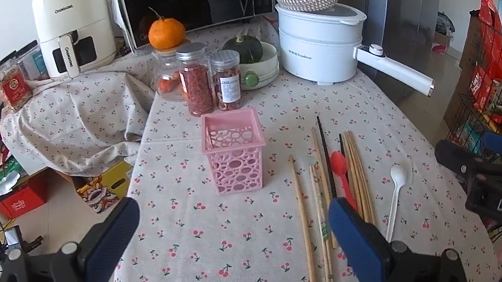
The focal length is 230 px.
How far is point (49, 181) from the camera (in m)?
0.777
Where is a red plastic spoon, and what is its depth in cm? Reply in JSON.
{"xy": [337, 159], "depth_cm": 34.0}
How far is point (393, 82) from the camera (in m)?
0.743
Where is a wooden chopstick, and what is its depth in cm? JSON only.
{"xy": [294, 176], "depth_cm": 33.6}
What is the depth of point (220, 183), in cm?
31.2
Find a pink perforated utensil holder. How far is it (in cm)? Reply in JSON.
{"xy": [235, 164], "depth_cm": 28.7}
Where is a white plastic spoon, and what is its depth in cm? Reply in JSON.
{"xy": [398, 174], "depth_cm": 29.2}
